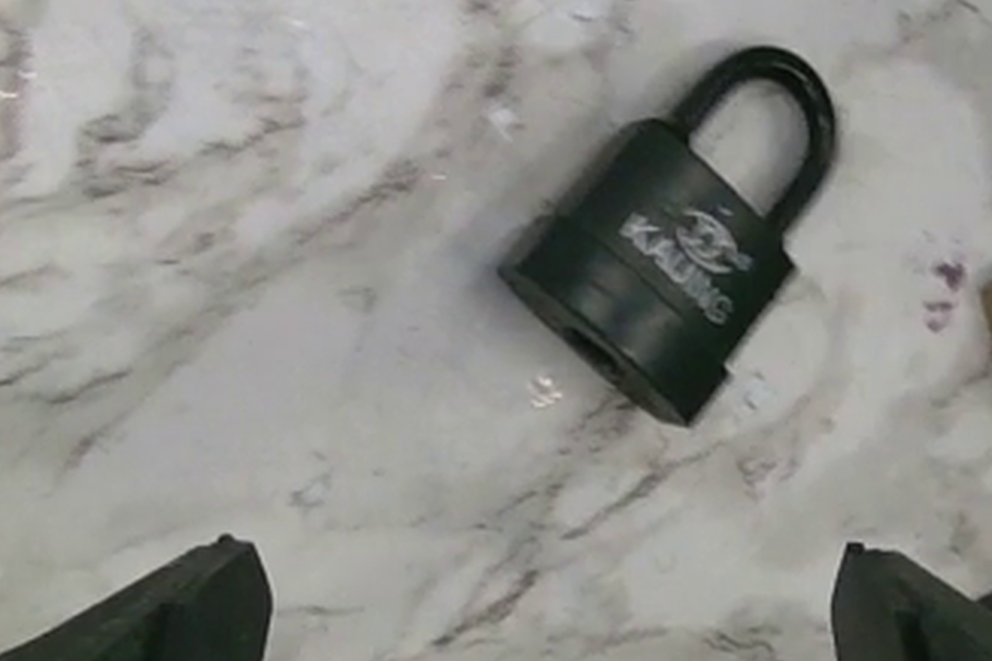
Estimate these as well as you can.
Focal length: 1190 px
Horizontally in the frame, is the hand to the right or left of the black padlock? left
If the gripper travels 30 cm the way it's pointing, do its fingertips stop short of the point level with the black padlock? Reply YES or NO. NO
